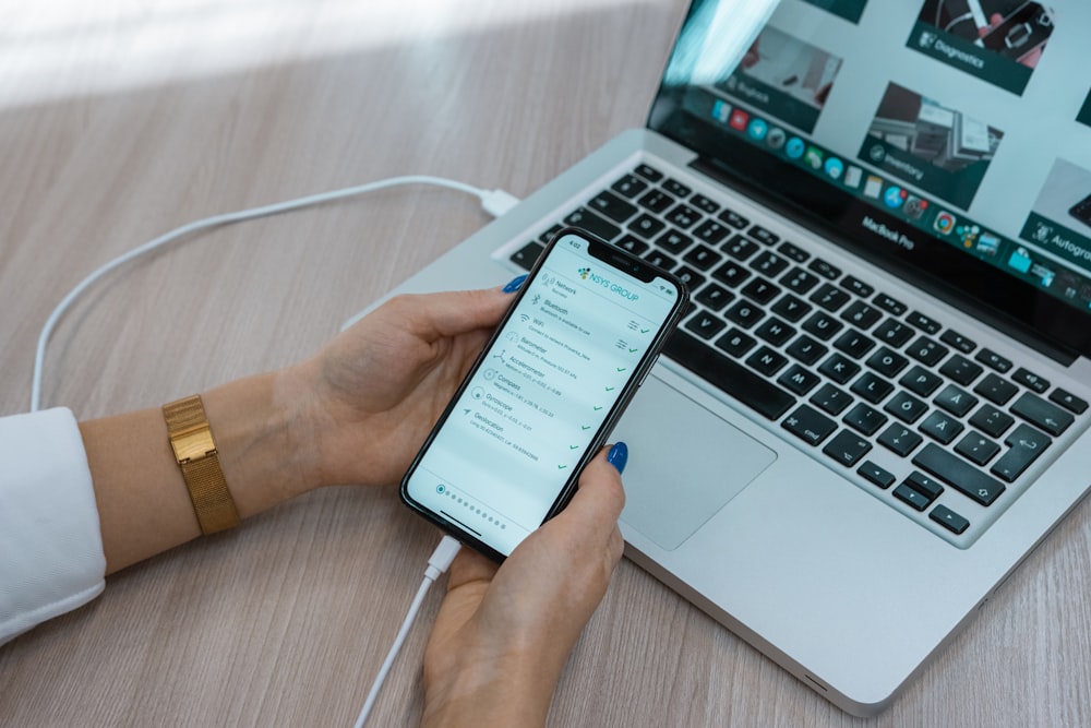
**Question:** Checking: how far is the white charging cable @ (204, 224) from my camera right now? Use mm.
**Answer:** 796 millimetres.

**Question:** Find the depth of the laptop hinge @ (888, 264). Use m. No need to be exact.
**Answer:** It's roughly 0.75 metres from the lens.

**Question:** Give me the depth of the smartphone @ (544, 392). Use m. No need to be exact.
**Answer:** Depth: 0.65 metres.

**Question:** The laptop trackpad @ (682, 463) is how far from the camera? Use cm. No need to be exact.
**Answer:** Roughly 68 centimetres.

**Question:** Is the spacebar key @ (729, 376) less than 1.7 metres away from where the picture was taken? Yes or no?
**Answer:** Yes

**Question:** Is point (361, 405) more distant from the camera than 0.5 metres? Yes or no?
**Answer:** Yes

